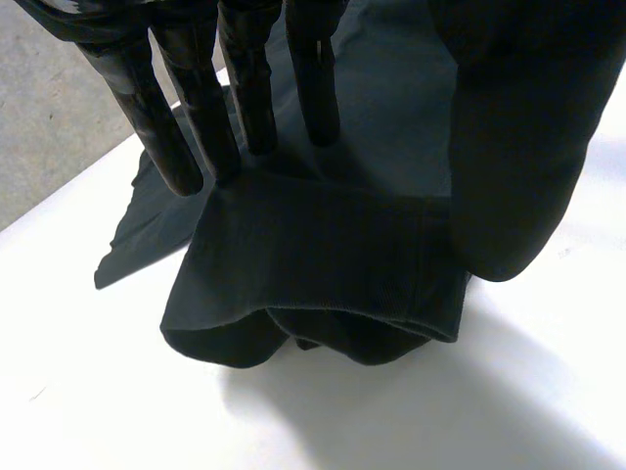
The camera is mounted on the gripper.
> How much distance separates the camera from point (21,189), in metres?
0.675 m.
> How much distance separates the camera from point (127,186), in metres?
0.611 m.
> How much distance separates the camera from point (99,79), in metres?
0.681 m.
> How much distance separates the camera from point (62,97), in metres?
0.661 m.
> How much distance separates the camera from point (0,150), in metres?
0.642 m.
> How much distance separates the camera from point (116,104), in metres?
0.708 m.
